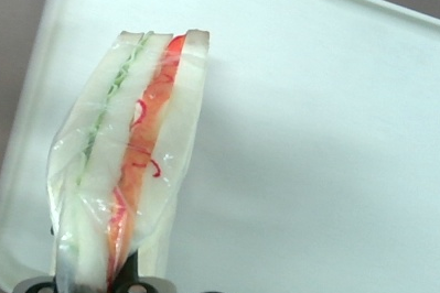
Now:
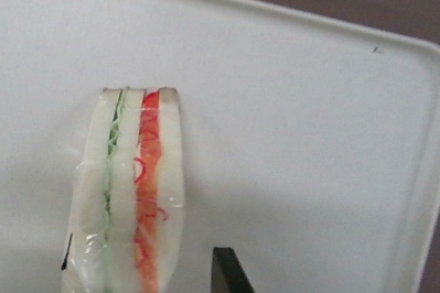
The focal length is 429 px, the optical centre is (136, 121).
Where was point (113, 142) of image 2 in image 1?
moved
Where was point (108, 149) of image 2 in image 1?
moved
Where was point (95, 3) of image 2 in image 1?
[300, 13]
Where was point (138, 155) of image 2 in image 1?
moved
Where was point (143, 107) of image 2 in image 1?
moved
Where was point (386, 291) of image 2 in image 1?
out of view
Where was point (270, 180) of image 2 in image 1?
[434, 193]
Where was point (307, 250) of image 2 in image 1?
out of view
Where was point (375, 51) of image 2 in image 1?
out of view
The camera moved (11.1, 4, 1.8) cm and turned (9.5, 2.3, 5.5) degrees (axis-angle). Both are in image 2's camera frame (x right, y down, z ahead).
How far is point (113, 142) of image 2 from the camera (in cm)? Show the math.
Same point in image 1: it moved, so can't triangulate
Depth ~ 20.6 cm
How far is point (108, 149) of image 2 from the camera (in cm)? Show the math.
Same point in image 1: it moved, so can't triangulate
Depth ~ 20.4 cm
